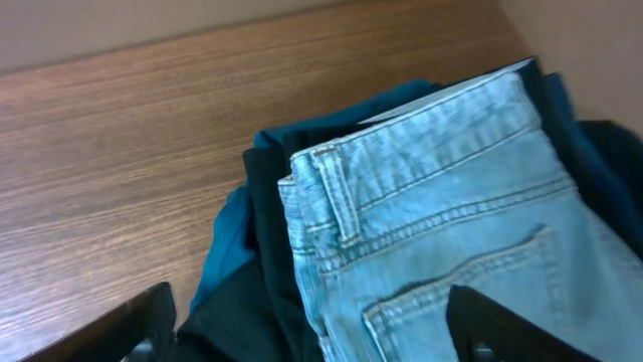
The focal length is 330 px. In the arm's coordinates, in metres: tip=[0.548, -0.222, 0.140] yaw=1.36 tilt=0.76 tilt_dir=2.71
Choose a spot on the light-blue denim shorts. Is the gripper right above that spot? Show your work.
Light-blue denim shorts: at (441, 210)
Spot straight below the gripper: (281, 291)
Error right in the picture ≈ 0.086 m
Error up in the picture ≈ 0.045 m
Picture right, in the arm's axes = (cos(yaw), sin(yaw)) = (cos(1.36), sin(1.36)) = (0.209, 0.978)
Picture up, in the arm's axes = (-sin(yaw), cos(yaw)) = (-0.978, 0.209)
Move = error right × picture right + error up × picture up = 0.086 × (0.209, 0.978) + 0.045 × (-0.978, 0.209) = (-0.026, 0.094) m
New position = tip + move = (0.548, -0.222) + (-0.026, 0.094) = (0.522, -0.128) m
Length of the move = √((-0.026)² + 0.094²) = 0.098 m
Lined up (within 0.02 m)? 0.098 ≥ 0.02, so no
